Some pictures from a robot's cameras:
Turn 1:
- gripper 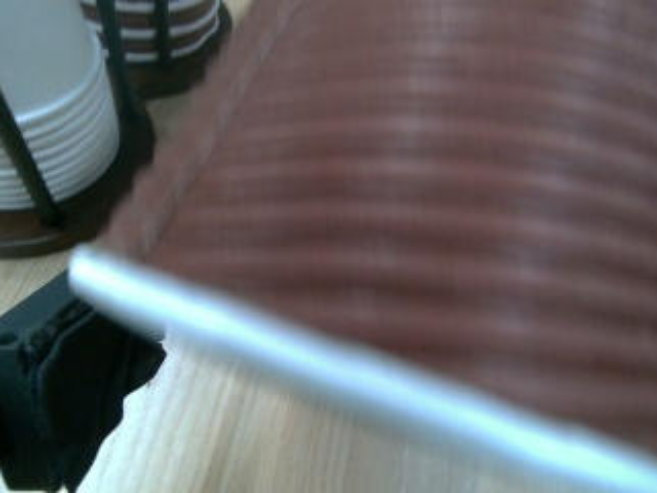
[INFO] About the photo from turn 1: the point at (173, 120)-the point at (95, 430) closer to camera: the point at (95, 430)
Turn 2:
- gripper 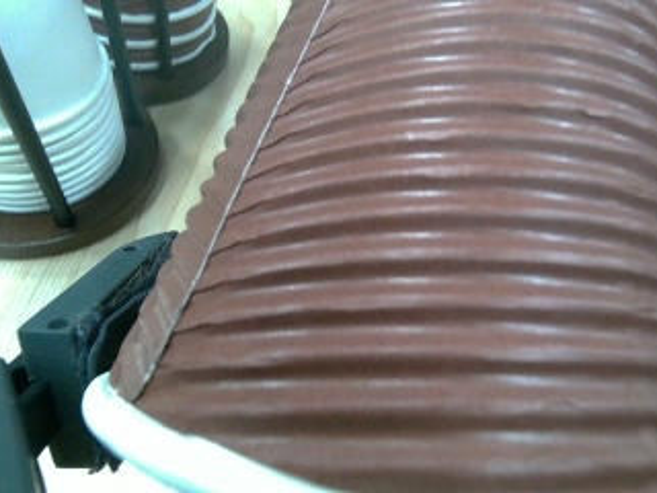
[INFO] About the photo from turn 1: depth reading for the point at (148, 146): 0.21 m
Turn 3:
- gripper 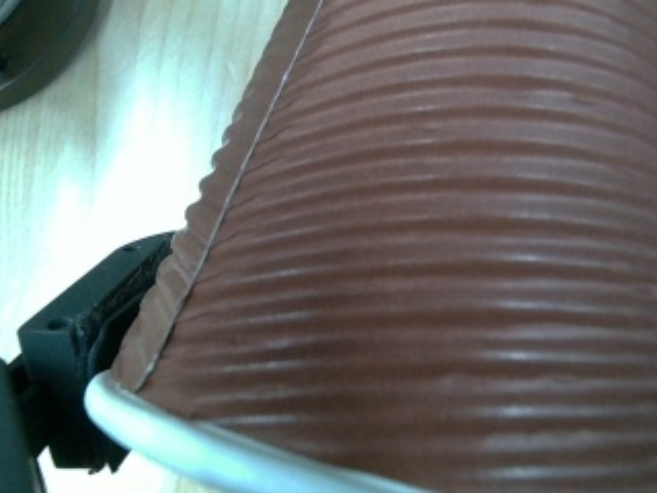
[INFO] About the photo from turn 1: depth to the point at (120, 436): 0.16 m
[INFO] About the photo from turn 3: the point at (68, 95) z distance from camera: 0.15 m
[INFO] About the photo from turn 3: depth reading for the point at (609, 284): 0.05 m
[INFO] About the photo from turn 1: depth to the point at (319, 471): 0.17 m
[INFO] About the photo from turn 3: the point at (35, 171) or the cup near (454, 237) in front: the cup near (454, 237)
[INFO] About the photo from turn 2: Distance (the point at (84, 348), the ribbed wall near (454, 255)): 0.06 m
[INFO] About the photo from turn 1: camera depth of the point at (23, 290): 0.17 m
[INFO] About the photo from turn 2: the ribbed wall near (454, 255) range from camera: 0.05 m
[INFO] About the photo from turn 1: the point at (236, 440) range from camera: 0.16 m
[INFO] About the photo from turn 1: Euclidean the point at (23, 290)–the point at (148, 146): 0.08 m
